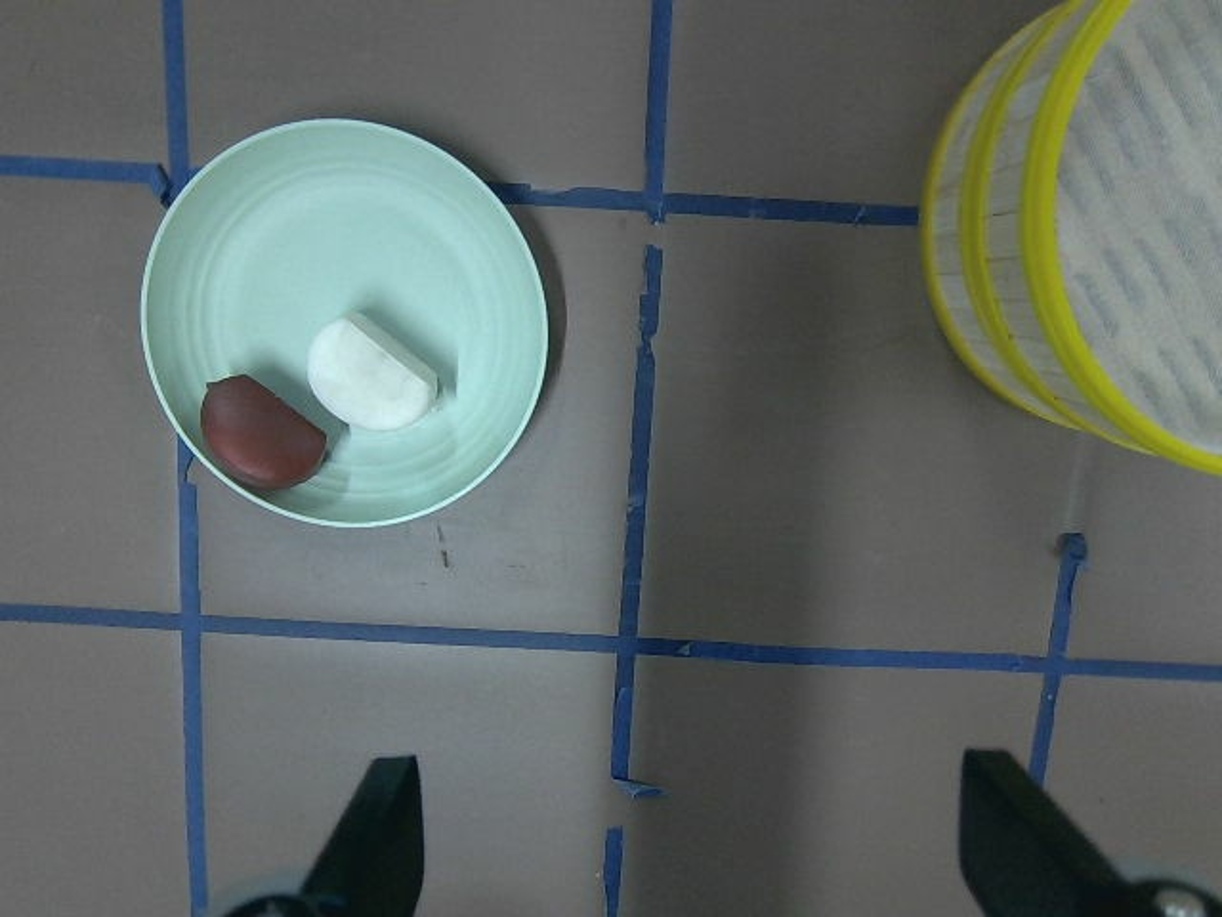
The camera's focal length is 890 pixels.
[request] Width across the plate at <342, 213>, please. Use inches. Use a full sentence. Answer "missing" if you can't see it.
[reply] The real-world width of the plate at <342, 213> is close to 7.8 inches.
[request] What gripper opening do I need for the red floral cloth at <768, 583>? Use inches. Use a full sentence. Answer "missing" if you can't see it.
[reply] missing
